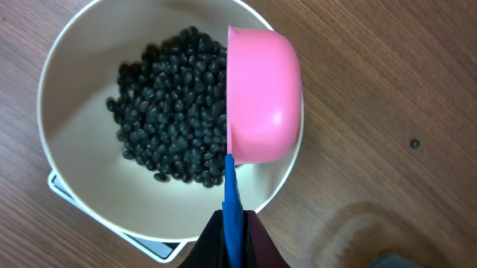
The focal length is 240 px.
width of the pink scoop seen at (264, 79)?
[a] 2.3 in
[b] 1.5 in

[b] 1.5 in

From where this photo was taken, how far away is the scale seen at (162, 251)?
[a] 20.9 in
[b] 9.9 in

[b] 9.9 in

The length of the pink scoop seen at (264, 79) is what?
[a] 1.5 in
[b] 2.8 in
[c] 0.8 in
[d] 0.4 in

[b] 2.8 in

